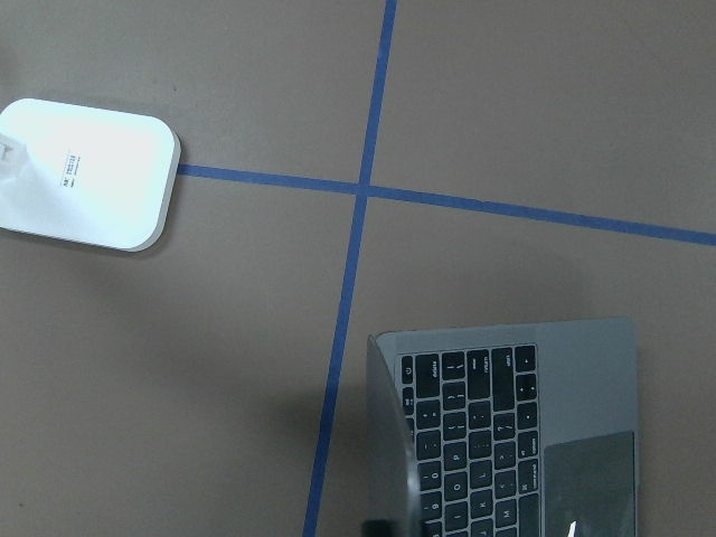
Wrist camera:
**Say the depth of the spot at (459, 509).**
332 mm

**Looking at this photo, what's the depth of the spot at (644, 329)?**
427 mm

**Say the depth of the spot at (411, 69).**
470 mm

